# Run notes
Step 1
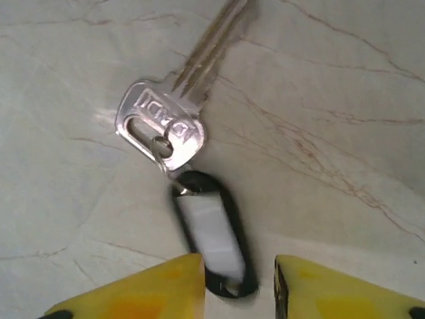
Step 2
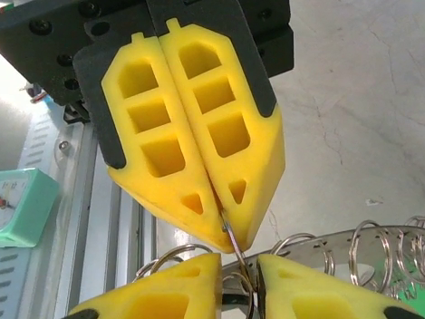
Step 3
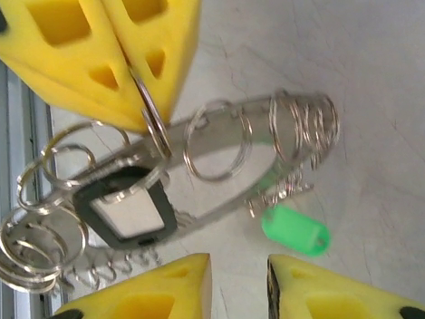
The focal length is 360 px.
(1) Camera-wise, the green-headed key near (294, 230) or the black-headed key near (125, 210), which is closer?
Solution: The black-headed key, it seems.
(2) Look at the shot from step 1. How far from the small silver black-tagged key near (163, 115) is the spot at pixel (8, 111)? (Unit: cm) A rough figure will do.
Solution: About 5 cm.
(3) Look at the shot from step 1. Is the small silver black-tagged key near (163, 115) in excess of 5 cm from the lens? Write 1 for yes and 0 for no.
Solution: 1
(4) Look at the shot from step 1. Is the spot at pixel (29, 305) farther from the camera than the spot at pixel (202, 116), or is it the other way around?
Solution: Probably the spot at pixel (29, 305).
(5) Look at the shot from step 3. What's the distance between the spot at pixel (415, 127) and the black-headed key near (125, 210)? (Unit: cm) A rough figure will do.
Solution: It comes to 24 cm.
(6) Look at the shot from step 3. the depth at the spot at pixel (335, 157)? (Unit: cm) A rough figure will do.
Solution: Around 26 cm.
